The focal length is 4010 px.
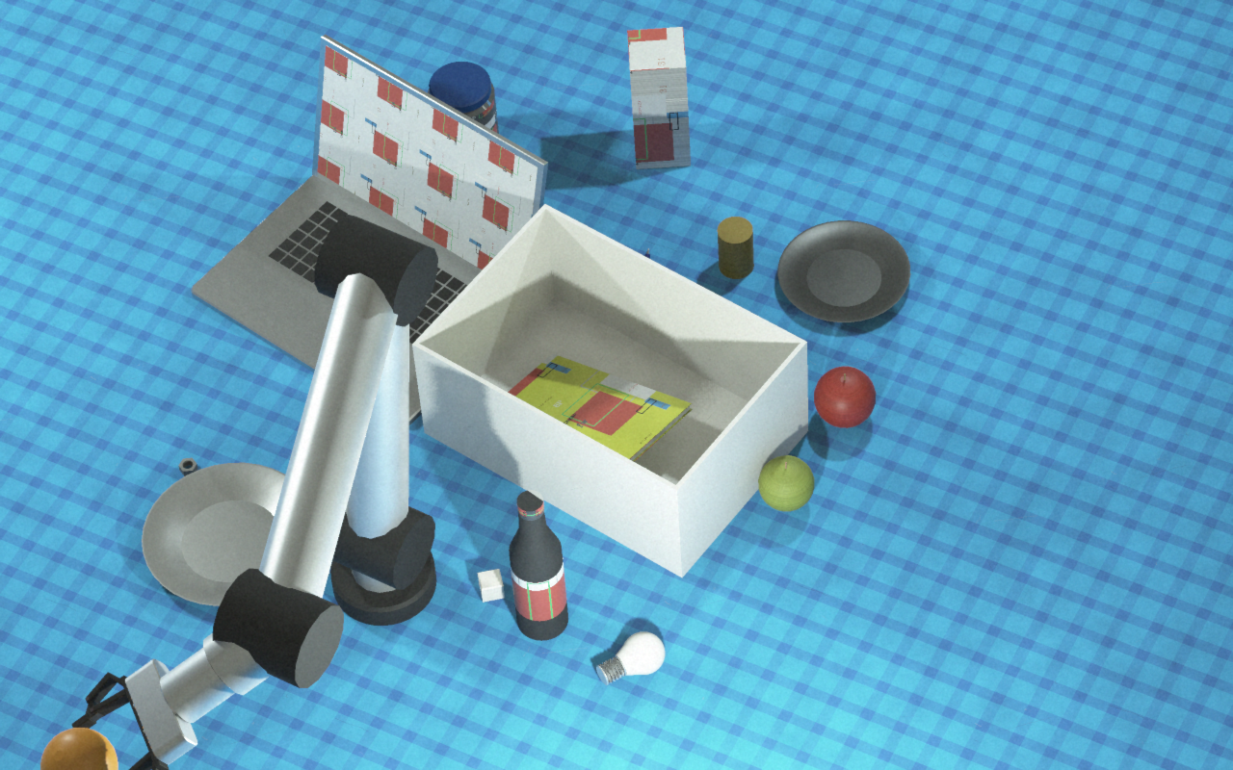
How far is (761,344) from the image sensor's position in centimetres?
471.3

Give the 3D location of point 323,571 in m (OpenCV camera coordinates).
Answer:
(-0.300, 0.191, 4.112)

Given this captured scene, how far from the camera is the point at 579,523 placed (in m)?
4.724

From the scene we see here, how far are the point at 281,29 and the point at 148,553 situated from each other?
2.822 feet

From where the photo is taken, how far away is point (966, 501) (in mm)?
4717

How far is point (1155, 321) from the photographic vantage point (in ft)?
15.980

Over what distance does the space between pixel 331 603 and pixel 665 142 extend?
1.139 metres

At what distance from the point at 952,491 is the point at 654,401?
14.45 inches

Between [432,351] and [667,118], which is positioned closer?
[432,351]

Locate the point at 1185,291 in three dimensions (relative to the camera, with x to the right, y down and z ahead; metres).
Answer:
(0.694, -0.115, 4.898)

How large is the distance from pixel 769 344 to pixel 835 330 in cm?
20.4

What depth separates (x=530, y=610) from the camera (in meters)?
4.578

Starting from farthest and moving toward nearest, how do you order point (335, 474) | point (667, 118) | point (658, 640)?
1. point (667, 118)
2. point (658, 640)
3. point (335, 474)

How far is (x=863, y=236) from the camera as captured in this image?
4.960 m

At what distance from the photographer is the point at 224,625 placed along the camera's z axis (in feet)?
13.339

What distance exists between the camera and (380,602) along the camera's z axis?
15.172 ft
